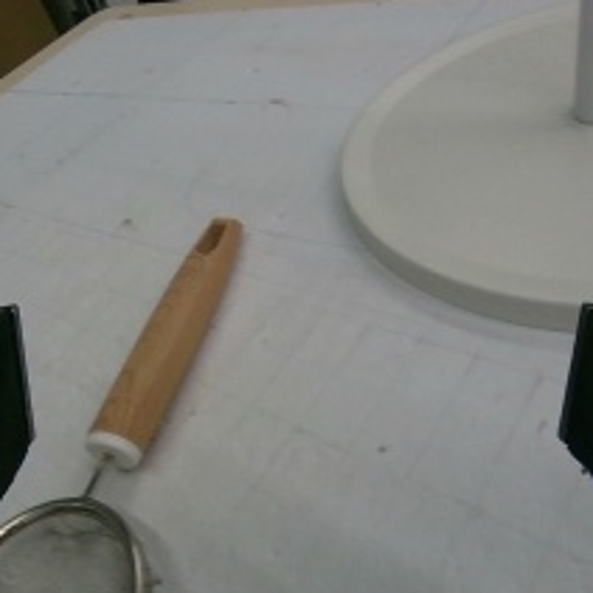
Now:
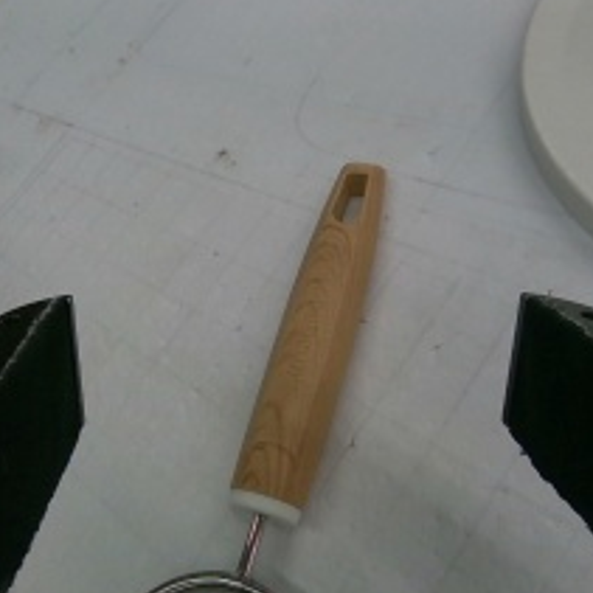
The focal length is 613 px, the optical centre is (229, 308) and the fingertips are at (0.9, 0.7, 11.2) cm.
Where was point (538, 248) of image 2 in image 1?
[344, 272]
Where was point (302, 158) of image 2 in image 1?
[186, 223]
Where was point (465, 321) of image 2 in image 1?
[287, 322]
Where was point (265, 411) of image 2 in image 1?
[121, 377]
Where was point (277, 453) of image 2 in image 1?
[125, 404]
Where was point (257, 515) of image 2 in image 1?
[104, 452]
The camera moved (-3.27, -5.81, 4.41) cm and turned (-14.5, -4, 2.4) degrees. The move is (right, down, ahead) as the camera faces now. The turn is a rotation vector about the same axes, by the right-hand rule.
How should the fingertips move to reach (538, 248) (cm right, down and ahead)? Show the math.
Match in image 1: (344, 272)
Lens distortion: small
Corrected for the turn = (344, 272) rotated by (14.5, 4, -2.4) degrees = (391, 102)
Disparity in x = 391 - 538 = -147 px
Pixels from centre = 391 - 229 = 162 px
Depth = (focal length · move right - pixels from centre · move ahead) / disparity = (613 · (-3.27) - 162 · 4.41) / (-147) = (-2004.51 - 714.42) / (-147) = -2718.93 / (-147) = 18.5 cm
Right of the camera = (x - centre x) · depth / focal length = (538 - 229) · 18.5 / 613 = 9.3 cm
Down from the camera = (y - centre y) · depth / focal length = (248 - 308) · 18.5 / 613 = -1.8 cm
From the fingertips = (right, down, depth) - fingertips = (9.3, -1.8, 18.5) - (0.9, 0.7, 11.2) = (8.4, -2.5, 7.3) cm
If I closed now, would that point be between the fingertips? no
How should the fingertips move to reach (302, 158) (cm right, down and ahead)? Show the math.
Match in image 1: (186, 223)
Lens distortion: small
Corrected for the turn = (186, 223) rotated by (14.5, 4, -2.4) degrees = (220, 57)
Disparity in y = 57 - 158 = -101 px
Pixels from centre = 57 - 308 = -251 px
Depth = (focal length · move down - pixels from centre · move ahead) / disparity = (613 · (-5.81) - (-251) · 4.41) / (-101) = (-3561.53 - (-1106.91)) / (-101) = -2454.62 / (-101) = 24.3 cm
Right of the camera = (x - centre x) · depth / focal length = (302 - 229) · 24.3 / 613 = 2.9 cm
Down from the camera = (y - centre y) · depth / focal length = (158 - 308) · 24.3 / 613 = -5.9 cm
From the fingertips = (right, down, depth) - fingertips = (2.9, -5.9, 24.3) - (0.9, 0.7, 11.2) = (2.0, -6.6, 13.1) cm
If I closed now, would that point be between the fingertips? no
